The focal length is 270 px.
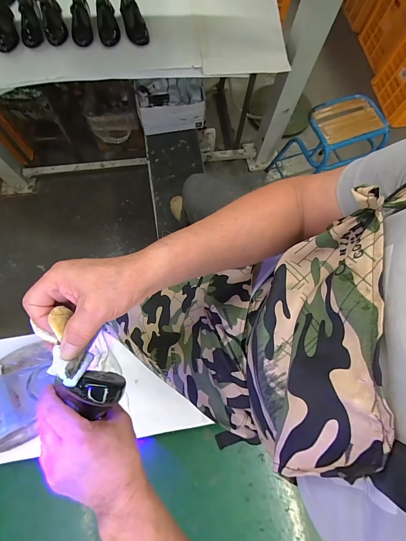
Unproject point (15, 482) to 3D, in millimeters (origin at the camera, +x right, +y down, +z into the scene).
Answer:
(-409, 459, 606)

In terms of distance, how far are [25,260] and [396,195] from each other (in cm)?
165.3

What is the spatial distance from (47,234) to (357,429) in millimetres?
1613

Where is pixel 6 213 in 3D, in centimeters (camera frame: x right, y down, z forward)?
(-111.7, -32.6, 150.1)

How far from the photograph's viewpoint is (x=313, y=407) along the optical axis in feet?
0.674

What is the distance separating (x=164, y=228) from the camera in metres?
1.179

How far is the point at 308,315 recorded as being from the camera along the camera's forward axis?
0.856 feet

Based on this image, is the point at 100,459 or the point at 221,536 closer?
the point at 100,459

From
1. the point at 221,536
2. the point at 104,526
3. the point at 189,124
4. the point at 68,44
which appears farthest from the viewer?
the point at 189,124

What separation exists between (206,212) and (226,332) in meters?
0.312

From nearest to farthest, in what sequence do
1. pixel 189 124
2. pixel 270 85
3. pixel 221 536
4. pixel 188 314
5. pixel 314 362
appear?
pixel 314 362 → pixel 188 314 → pixel 221 536 → pixel 189 124 → pixel 270 85

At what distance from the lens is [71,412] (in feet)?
1.008

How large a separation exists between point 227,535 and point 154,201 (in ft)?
3.595

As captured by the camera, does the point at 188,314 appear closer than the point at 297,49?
Yes

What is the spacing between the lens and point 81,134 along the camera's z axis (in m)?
1.634

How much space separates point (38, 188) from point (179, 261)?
1.578 meters

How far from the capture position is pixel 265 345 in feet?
1.012

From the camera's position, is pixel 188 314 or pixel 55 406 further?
pixel 188 314

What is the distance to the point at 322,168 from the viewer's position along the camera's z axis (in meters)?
1.185

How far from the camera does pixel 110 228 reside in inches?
58.15

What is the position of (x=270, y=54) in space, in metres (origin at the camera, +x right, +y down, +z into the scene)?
(0.234, -0.757, 0.925)

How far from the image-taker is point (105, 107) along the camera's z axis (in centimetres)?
150.8

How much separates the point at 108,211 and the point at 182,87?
72.3cm
